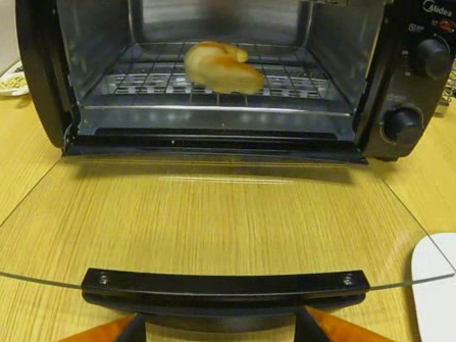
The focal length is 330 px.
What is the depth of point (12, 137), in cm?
30.9
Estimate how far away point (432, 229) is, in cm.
23.0
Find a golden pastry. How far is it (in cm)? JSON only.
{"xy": [223, 68], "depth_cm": 25.7}
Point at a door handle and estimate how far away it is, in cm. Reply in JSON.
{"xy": [223, 287], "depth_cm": 15.3}
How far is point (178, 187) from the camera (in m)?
0.264
